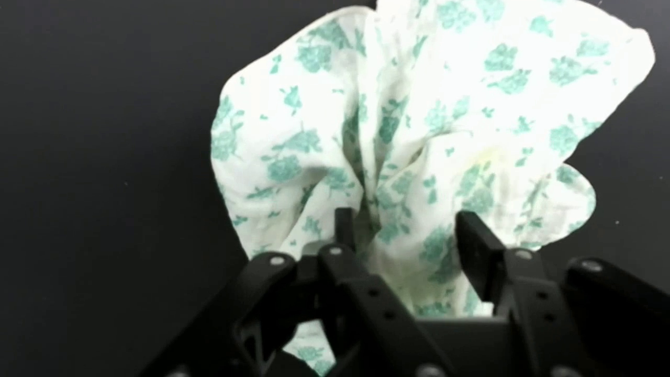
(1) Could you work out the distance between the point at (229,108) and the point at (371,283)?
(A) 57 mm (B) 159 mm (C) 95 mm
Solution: (C) 95 mm
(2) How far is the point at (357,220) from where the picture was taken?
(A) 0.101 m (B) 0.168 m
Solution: (B) 0.168 m
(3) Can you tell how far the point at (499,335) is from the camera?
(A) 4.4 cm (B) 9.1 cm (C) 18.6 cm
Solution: (B) 9.1 cm
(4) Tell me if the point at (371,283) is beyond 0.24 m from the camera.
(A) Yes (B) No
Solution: (B) No
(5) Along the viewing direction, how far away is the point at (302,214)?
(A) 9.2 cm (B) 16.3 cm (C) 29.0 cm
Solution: (B) 16.3 cm
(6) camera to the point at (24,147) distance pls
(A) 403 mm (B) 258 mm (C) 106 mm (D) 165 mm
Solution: (D) 165 mm
